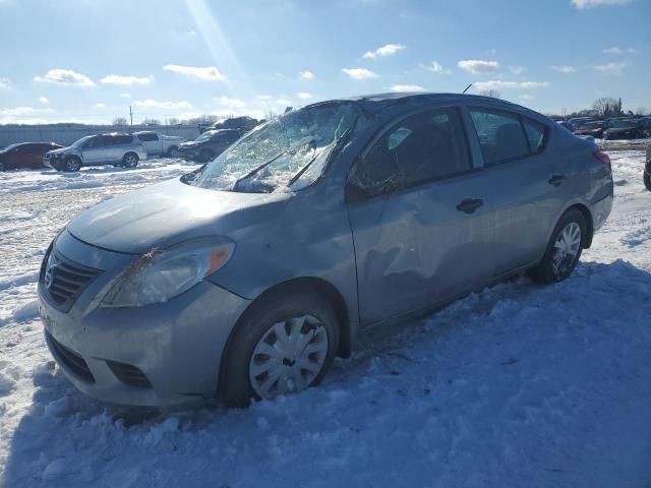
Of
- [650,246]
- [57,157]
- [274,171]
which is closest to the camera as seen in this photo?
[274,171]

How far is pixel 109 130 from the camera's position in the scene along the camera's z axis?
171ft

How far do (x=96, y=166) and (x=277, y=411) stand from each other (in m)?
24.2

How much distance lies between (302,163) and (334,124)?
1.46 feet

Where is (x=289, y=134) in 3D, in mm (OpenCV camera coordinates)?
(-266, -804, 3576)

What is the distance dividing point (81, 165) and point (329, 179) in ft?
75.4

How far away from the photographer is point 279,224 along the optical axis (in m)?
2.62

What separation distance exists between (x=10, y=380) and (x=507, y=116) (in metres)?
4.06

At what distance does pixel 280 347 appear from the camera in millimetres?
2643

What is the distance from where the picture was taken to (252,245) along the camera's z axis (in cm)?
251

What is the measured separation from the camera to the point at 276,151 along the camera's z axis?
342 cm

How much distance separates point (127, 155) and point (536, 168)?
23.3 meters

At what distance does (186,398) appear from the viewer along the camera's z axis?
2451 mm

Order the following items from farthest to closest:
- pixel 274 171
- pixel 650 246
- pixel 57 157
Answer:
1. pixel 57 157
2. pixel 650 246
3. pixel 274 171

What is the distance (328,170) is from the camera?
2906 mm

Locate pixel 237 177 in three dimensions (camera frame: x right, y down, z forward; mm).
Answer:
(-594, -450, 3285)

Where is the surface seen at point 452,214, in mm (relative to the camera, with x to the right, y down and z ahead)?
(853, -202, 3277)

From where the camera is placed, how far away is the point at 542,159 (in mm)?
4008

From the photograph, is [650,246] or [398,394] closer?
[398,394]

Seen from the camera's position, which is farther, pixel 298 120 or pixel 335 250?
pixel 298 120

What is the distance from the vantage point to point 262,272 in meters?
2.49

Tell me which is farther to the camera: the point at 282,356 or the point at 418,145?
the point at 418,145

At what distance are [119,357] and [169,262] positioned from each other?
20.1 inches
